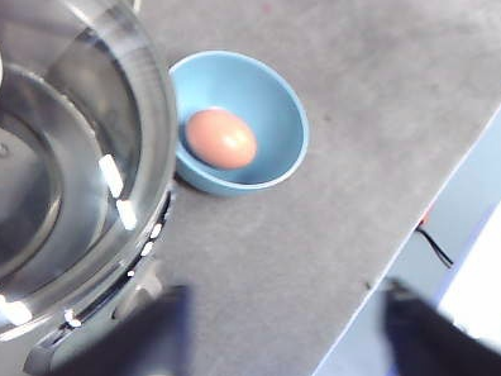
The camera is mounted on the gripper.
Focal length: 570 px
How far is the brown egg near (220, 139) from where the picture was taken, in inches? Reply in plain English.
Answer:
Seen from the camera, the brown egg near (220, 139) lies at a depth of 17.5 in.
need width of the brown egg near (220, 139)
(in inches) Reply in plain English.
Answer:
Side to side, the width of the brown egg near (220, 139) is about 2.3 in.
